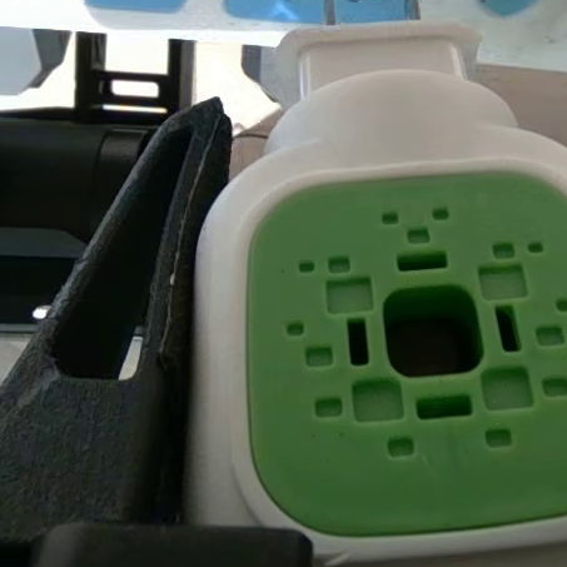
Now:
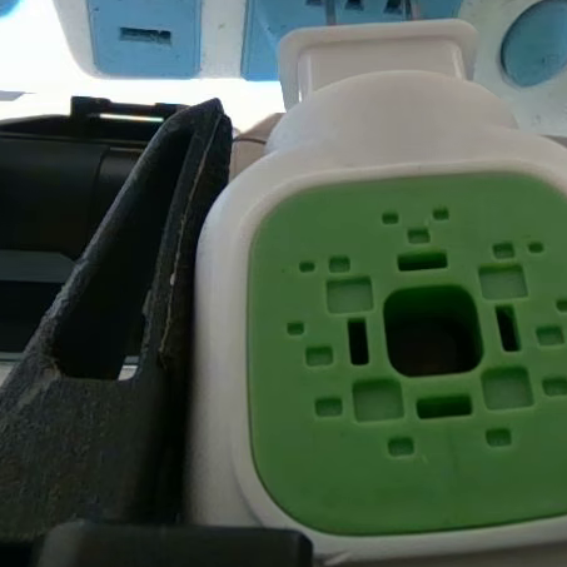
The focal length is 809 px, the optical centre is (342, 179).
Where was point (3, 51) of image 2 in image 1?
out of view
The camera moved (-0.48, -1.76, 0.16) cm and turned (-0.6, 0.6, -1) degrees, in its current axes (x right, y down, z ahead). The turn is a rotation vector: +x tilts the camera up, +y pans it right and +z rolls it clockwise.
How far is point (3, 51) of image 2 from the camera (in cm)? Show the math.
Same point in image 1: out of view, so can't triangulate
Depth by eye ≈ 17.4 cm
